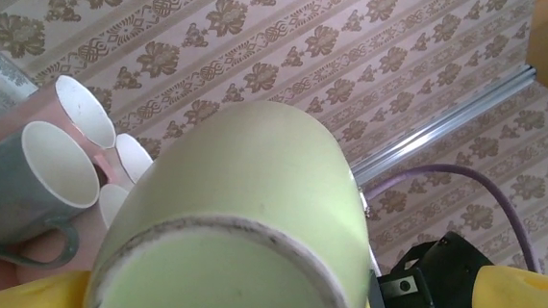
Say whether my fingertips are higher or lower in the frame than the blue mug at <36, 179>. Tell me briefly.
The fingertips are lower in the frame.
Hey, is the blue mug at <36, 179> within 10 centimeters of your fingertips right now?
No.
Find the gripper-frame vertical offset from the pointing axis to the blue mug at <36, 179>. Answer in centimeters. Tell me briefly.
It's 6.4 centimeters down.
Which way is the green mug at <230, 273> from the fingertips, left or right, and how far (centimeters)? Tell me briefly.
1.2 centimeters left, approximately.
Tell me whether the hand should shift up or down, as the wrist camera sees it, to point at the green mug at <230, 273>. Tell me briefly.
That's a move up.
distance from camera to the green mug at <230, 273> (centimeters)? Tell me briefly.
Looks like 7.6 centimeters.
